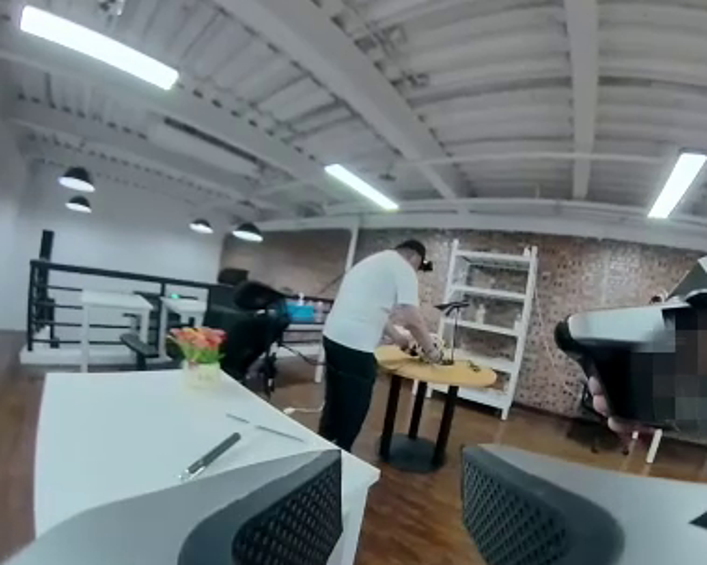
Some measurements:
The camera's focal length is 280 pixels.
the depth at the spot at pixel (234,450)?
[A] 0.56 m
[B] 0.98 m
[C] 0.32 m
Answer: A
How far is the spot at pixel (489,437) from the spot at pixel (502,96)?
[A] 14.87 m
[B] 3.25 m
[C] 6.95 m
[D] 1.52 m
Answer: B
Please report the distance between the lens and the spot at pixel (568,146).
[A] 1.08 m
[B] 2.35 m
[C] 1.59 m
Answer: B
